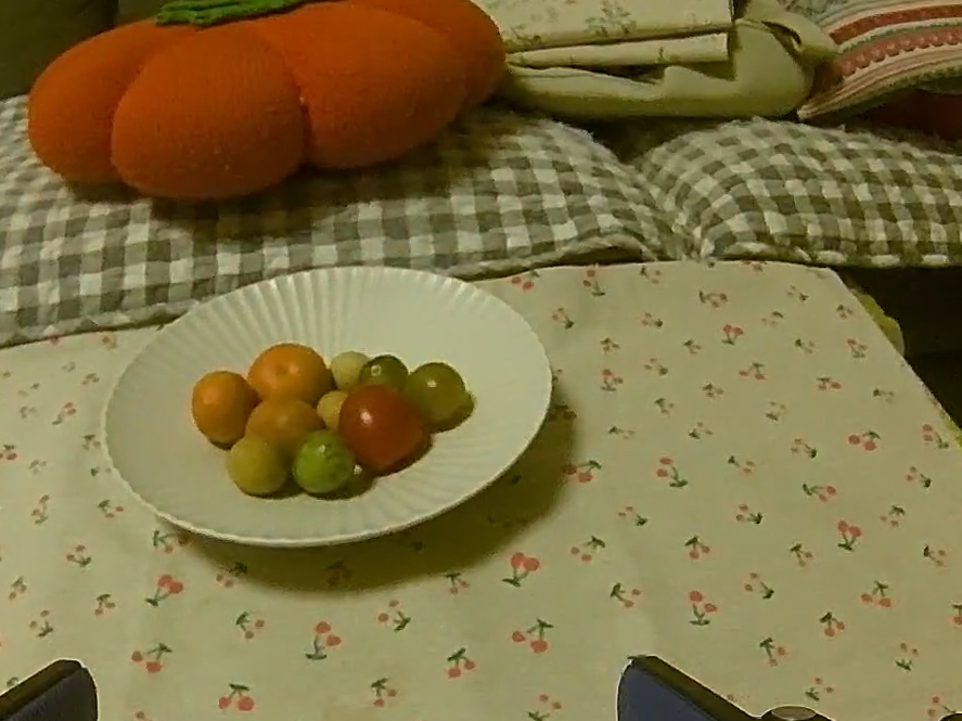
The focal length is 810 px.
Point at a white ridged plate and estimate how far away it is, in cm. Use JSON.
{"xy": [421, 317], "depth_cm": 43.5}
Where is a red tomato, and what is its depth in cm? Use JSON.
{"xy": [379, 424], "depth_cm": 36.1}
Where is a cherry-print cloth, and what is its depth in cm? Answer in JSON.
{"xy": [740, 492], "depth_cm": 35.0}
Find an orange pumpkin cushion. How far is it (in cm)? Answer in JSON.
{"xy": [216, 97], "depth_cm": 46.1}
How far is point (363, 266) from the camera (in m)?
0.46
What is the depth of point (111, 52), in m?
0.51
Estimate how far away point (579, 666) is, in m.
0.29
